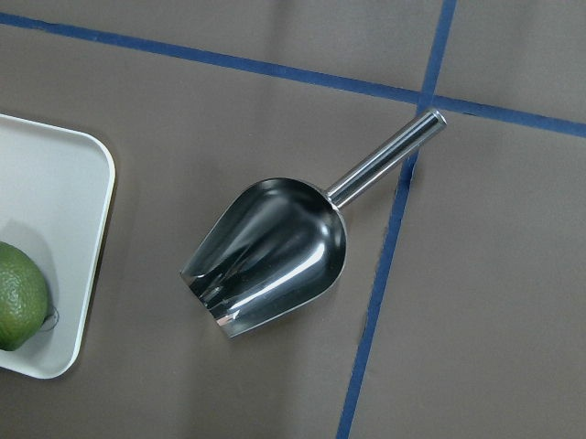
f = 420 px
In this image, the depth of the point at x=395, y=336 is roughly 350 mm.
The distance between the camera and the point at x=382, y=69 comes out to 343 mm.
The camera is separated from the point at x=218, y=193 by 364 mm.
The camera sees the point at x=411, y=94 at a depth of 340 mm.
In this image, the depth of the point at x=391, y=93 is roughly 342 mm.
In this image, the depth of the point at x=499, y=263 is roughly 337 mm.
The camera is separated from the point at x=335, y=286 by 354 mm.
